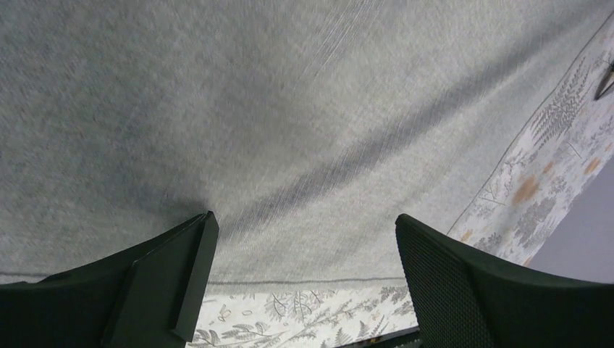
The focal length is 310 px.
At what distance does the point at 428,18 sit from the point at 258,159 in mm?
120

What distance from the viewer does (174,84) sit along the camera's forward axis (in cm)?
11.4

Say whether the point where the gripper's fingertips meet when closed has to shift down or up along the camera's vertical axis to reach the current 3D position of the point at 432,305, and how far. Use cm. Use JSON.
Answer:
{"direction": "down", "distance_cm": 2.4}

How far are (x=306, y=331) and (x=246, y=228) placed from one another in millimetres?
145

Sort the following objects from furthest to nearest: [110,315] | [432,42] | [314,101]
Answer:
[432,42] → [314,101] → [110,315]

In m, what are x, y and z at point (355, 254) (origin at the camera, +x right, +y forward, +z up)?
(0.037, 0.245, -0.060)

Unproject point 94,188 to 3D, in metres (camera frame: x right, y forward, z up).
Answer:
(-0.081, 0.116, -0.004)

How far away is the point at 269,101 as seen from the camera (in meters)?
0.14

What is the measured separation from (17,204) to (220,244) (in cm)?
8.3

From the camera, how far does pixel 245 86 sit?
0.426 feet

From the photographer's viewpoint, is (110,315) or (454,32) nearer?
(110,315)

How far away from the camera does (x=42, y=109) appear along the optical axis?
97mm

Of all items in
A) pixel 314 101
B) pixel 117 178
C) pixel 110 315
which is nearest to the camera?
pixel 110 315

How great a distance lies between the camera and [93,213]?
120 mm

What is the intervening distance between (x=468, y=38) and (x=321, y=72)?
0.11 m

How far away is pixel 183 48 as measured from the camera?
0.11m

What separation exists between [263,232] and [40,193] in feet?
0.33

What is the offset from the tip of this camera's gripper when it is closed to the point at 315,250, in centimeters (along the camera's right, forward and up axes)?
(0.7, 6.4, -3.1)

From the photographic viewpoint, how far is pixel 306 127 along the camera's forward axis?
0.520 ft

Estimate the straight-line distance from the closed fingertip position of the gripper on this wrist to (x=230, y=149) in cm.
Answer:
4.6

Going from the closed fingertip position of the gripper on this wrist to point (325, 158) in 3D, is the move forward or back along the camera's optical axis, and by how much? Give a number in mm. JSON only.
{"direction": "forward", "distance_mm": 28}

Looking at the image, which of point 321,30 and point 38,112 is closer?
point 38,112

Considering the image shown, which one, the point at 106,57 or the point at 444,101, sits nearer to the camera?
the point at 106,57

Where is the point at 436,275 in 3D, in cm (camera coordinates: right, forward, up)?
(4.1, 10.0, -3.2)

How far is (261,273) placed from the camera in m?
0.19

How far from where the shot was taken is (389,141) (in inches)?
7.91

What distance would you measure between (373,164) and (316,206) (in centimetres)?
4.7
